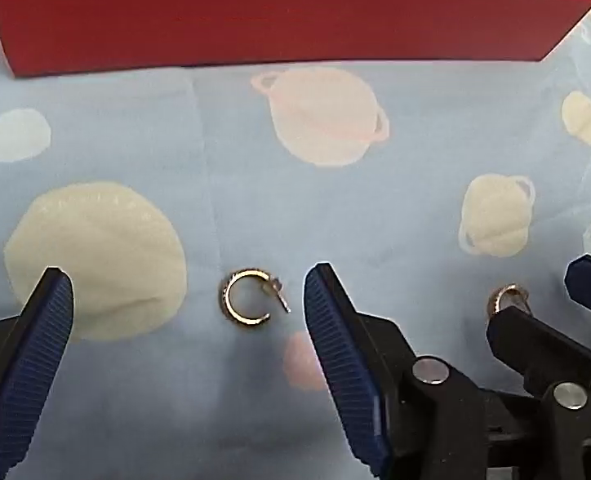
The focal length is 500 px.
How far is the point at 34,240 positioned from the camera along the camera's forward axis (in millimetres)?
135

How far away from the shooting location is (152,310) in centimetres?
14.1

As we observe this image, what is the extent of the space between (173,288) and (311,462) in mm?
68

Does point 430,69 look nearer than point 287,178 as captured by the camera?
No

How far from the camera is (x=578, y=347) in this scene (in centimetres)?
12.6

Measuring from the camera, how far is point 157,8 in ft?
0.435

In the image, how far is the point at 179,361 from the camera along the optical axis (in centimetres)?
13.9

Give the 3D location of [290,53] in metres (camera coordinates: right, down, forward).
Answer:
(-0.001, -0.066, 0.171)

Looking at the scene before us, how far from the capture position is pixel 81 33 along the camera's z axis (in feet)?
0.440

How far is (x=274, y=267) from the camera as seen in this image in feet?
0.509

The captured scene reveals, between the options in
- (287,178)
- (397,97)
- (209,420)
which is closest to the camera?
(209,420)

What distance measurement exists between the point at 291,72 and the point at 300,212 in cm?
5.4

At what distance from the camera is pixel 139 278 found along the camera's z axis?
5.60 inches

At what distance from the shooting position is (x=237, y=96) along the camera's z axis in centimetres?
16.7

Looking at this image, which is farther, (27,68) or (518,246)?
(518,246)

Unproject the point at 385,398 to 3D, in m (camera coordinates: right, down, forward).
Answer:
(0.016, 0.027, 0.083)

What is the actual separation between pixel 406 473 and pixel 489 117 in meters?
0.163

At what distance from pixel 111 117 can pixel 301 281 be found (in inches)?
3.21

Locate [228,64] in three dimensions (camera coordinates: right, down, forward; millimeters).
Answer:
(-23, -63, 171)

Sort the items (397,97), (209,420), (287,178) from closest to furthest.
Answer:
(209,420) < (287,178) < (397,97)

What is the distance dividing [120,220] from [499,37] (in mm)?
168

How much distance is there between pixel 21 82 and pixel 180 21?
61mm

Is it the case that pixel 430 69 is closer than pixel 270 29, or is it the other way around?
pixel 270 29
